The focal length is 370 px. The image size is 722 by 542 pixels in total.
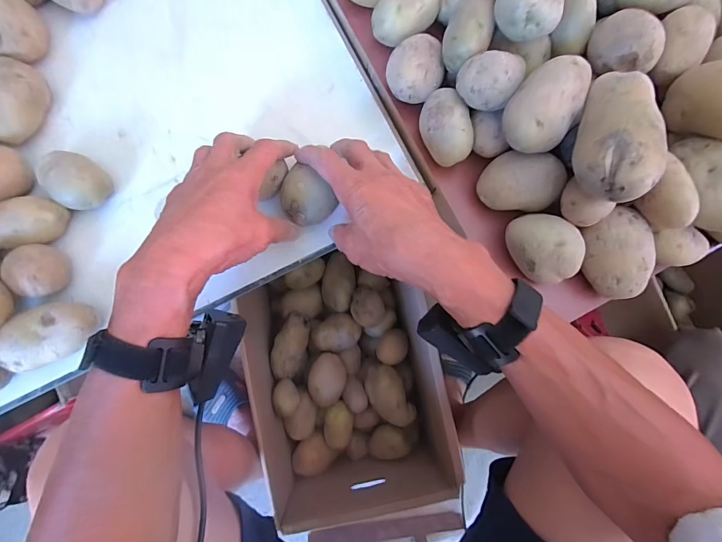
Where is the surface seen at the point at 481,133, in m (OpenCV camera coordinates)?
(0.121, -0.138, 0.368)

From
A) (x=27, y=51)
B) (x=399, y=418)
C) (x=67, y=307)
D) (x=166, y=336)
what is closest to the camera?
(x=166, y=336)

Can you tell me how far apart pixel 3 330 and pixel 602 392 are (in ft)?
1.607

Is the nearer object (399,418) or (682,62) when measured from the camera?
(682,62)

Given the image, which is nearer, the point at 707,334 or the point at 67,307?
the point at 67,307

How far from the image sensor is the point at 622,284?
1.141 ft

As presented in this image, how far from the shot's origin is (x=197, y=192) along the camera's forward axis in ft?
0.915

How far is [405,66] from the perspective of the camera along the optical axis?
359 millimetres

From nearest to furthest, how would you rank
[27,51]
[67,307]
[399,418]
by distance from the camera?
1. [67,307]
2. [27,51]
3. [399,418]

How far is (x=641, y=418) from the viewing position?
0.237m

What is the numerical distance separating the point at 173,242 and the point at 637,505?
1.186 ft

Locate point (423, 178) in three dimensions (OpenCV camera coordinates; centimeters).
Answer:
(6.9, -10.3, 40.7)

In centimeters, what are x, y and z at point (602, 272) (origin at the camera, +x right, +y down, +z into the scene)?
(23.3, 0.2, 35.5)

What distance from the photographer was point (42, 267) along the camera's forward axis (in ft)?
1.116

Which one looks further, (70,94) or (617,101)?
(70,94)

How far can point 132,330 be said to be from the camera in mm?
240

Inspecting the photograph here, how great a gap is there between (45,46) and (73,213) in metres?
0.186

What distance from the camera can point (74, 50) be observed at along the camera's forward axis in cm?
40.6

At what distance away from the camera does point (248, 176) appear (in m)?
0.299

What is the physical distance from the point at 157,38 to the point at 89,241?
9.38 inches

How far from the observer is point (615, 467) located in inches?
9.77

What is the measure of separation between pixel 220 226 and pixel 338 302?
40.3 cm

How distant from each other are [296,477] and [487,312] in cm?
53.4
